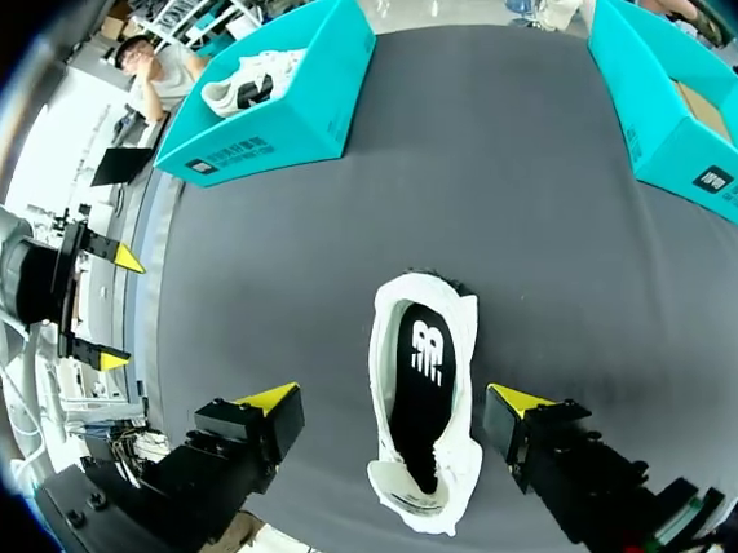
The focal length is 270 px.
The shoe at (388, 358) has a depth from the camera of 9 inches.
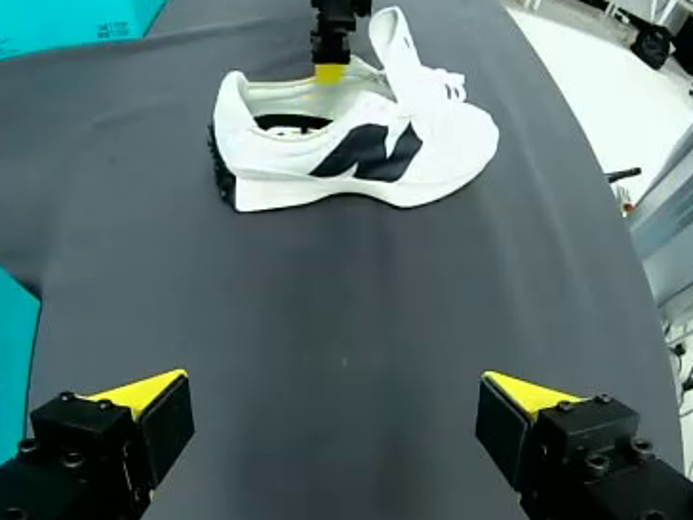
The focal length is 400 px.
The sneaker at (360, 141) has a depth from the camera of 13 inches.
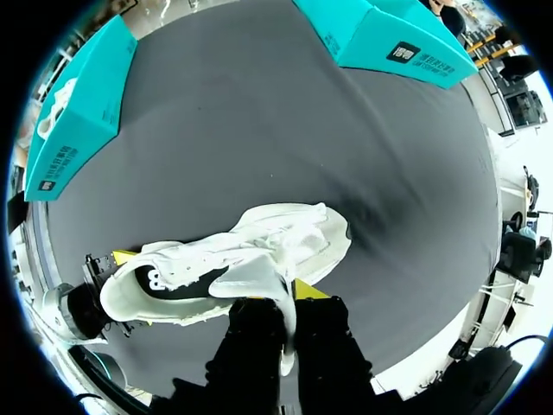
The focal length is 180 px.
The point at (162, 119) has a depth from the camera of 8 inches.
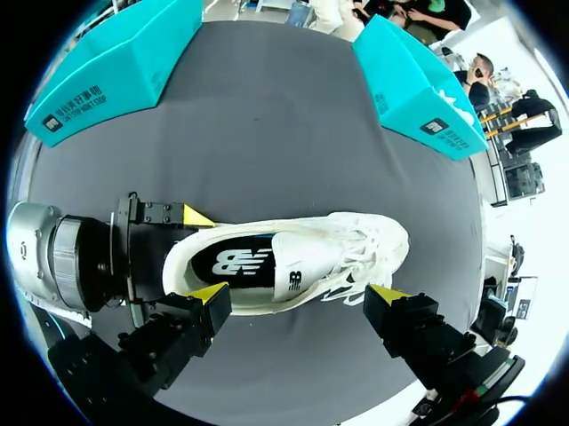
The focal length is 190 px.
The point at (317, 193) has a depth from the camera of 10 inches.
